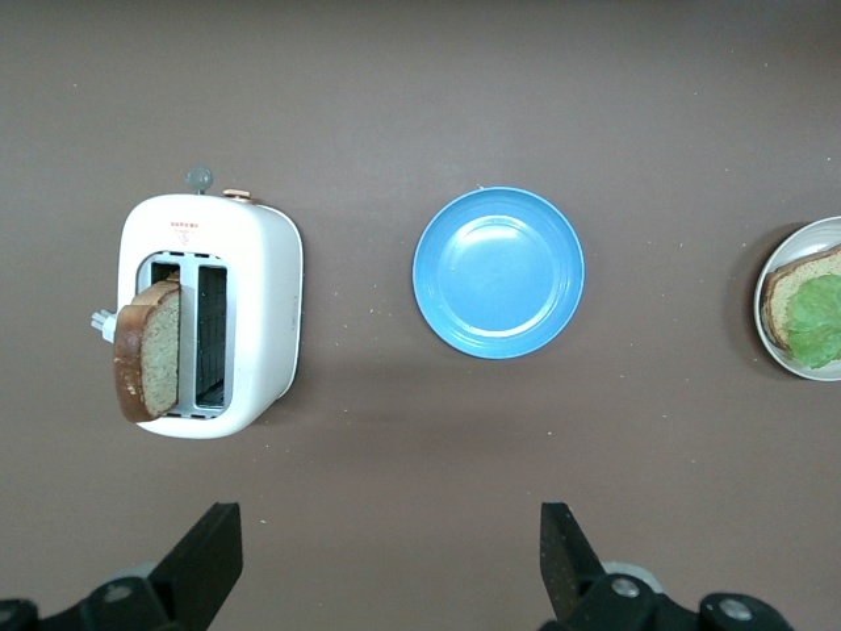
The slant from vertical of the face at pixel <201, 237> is 86°.
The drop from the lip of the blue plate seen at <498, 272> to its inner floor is 18 mm.
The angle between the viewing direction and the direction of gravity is 7°.
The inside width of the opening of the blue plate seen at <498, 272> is 185 mm.
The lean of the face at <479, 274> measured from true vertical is 89°.
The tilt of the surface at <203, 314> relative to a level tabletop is 89°.
